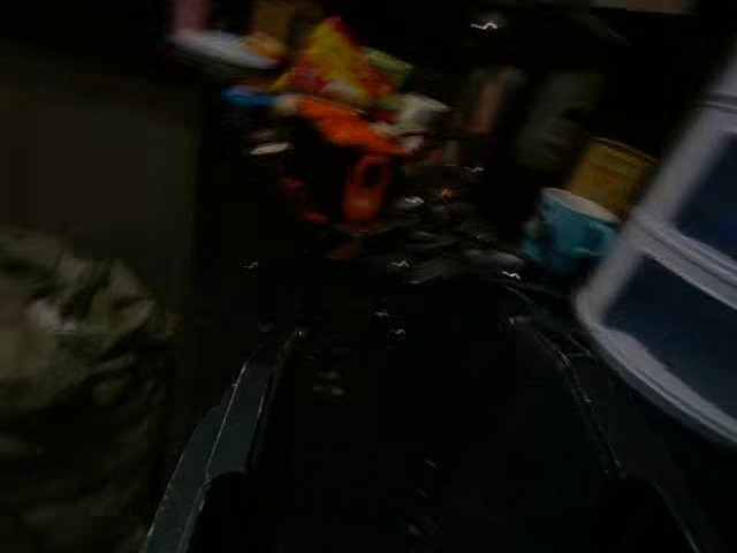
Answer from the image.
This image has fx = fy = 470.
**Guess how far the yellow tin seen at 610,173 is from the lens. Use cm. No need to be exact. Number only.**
57

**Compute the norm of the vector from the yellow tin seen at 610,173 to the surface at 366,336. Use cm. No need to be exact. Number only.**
42

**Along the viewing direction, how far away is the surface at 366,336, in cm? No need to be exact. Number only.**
33

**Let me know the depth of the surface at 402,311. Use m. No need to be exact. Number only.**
0.38

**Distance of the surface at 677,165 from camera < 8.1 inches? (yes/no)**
No.

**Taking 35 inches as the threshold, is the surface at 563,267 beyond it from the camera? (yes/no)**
No.

